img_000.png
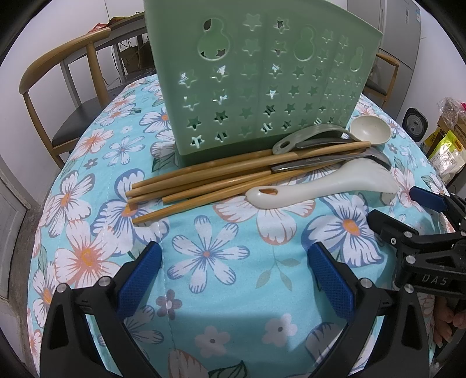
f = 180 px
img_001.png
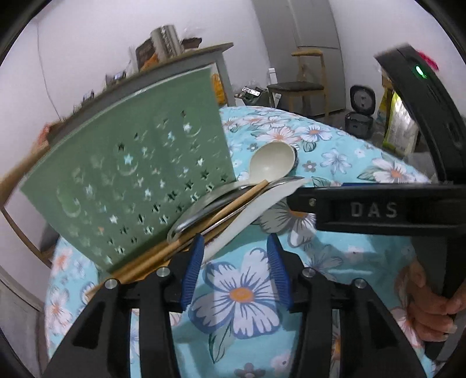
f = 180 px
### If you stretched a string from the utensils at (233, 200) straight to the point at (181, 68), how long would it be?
roughly 24.6 in

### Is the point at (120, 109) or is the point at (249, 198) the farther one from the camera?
the point at (249, 198)

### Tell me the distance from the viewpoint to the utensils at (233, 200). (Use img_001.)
roughly 6.3 in

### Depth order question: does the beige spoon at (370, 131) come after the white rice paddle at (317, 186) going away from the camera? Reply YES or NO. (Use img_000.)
YES

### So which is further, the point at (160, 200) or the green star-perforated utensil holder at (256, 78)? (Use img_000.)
the point at (160, 200)

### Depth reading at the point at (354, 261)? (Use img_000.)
roughly 3.8 in

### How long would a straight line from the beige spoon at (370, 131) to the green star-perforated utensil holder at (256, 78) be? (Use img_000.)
roughly 6.9 in

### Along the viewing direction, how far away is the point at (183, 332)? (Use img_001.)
roughly 3.8 in

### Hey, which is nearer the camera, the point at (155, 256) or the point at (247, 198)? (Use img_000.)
the point at (155, 256)

